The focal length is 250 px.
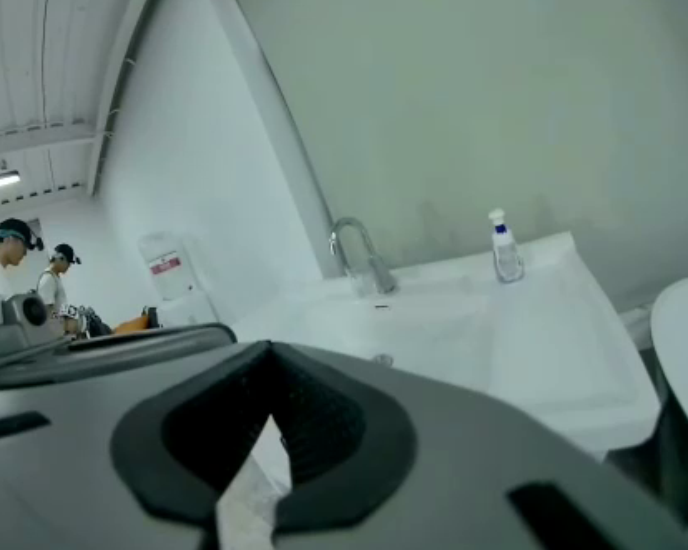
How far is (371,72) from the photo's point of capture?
664 millimetres

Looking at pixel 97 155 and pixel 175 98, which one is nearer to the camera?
pixel 175 98

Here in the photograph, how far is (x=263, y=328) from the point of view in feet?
2.608

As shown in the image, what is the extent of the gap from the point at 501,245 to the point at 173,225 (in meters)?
1.717

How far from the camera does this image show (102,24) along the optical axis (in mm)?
578

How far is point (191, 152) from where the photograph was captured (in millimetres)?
1010

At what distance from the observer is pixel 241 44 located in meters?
0.689

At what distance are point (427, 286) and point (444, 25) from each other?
2.466ft

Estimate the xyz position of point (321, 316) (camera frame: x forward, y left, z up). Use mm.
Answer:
(757, 65, -125)

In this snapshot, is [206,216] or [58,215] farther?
[58,215]

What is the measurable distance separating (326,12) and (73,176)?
12.706 feet

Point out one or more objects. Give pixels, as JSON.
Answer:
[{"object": "sink", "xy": [457, 324]}]

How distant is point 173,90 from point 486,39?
1.425m

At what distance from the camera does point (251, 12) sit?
0.687 metres

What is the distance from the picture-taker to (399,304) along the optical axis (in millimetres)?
681

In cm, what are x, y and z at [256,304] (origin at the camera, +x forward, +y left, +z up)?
(121.8, 43.0, -16.0)

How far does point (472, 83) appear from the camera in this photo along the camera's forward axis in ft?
1.867

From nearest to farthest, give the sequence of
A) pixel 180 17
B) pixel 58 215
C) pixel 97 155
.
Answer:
pixel 180 17 < pixel 97 155 < pixel 58 215
